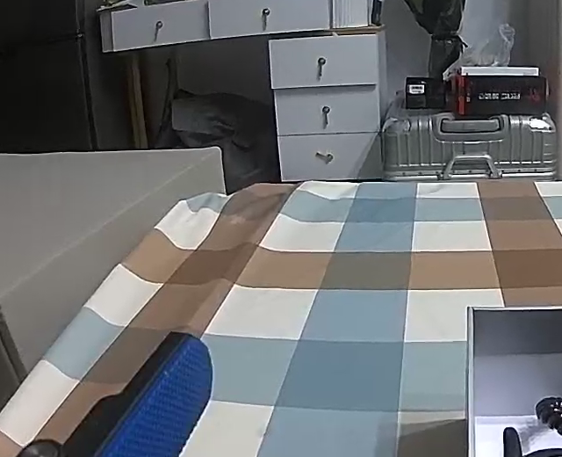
So is the spot at (392,43) further from the camera than 3.7 feet, would you say? Return JSON.
Answer:
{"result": true}
Work out how far the spot at (392,43) is from the spot at (382,83). Use feet. No need to be exact. Return JSON.
Answer:
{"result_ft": 1}
Is the spot at (335,303) set back farther from the camera than the spot at (382,83)? Return JSON.
Answer:
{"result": false}
Checking: how far is the spot at (130,109) from my camera right now in feet? No need to be exact. Return JSON.
Answer:
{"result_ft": 7}
Need depth of the spot at (265,3) from the camera. Use feet. No need to be exact. Return JSON.
Answer:
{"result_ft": 5}
How far away does the spot at (150,43) sit from the point where this was shot in feet? No need to be exact. Return JSON.
Answer:
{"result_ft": 6}
